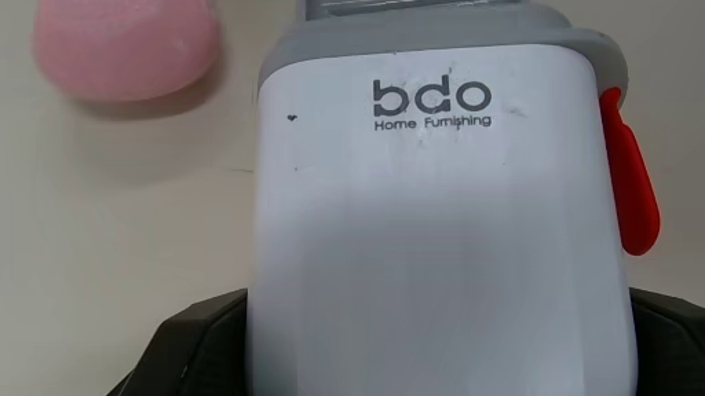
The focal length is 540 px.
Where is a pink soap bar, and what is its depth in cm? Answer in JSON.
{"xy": [127, 30], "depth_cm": 13.5}
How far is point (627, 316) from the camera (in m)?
0.082
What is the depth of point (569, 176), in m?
0.086
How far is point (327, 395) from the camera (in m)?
0.077
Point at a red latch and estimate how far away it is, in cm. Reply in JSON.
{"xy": [631, 184], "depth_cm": 10.4}
